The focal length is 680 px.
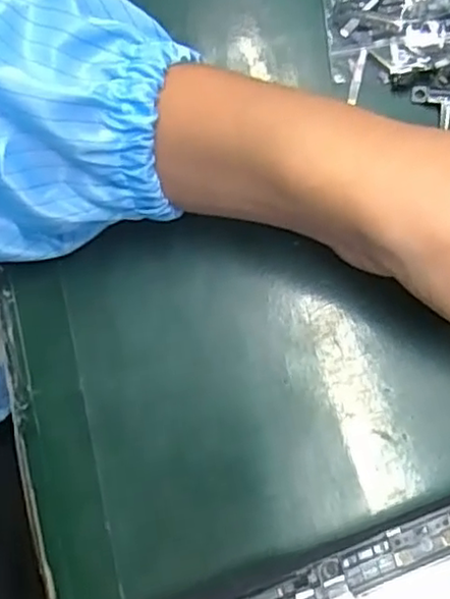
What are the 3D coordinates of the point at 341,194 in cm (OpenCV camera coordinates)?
(3.1, -2.8, 17.8)

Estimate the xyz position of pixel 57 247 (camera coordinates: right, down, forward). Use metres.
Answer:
(-0.058, -0.019, 0.245)

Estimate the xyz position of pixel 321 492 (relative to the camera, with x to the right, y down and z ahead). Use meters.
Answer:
(0.034, 0.066, 0.234)

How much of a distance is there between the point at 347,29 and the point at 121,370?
15.5 centimetres

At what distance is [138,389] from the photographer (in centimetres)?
24.4

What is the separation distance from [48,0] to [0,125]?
38mm

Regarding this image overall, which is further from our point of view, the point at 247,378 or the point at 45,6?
the point at 247,378

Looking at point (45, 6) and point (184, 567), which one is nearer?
point (45, 6)

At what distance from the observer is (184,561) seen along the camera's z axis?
233 millimetres

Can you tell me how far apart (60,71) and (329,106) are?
2.98 inches

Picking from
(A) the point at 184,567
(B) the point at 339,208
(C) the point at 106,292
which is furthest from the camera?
(C) the point at 106,292

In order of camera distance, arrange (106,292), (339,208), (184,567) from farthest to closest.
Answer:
(106,292)
(184,567)
(339,208)

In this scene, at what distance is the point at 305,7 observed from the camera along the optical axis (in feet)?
1.18

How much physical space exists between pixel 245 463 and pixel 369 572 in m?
0.06

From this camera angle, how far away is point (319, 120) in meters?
0.18

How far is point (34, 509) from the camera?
0.24 m

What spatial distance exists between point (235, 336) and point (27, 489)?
8.7cm

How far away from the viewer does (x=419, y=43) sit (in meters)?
0.25

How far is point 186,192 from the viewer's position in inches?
8.29

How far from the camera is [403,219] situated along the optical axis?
176 millimetres

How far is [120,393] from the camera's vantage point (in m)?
0.24

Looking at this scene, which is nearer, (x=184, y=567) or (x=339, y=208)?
(x=339, y=208)

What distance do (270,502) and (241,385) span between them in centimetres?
4.1
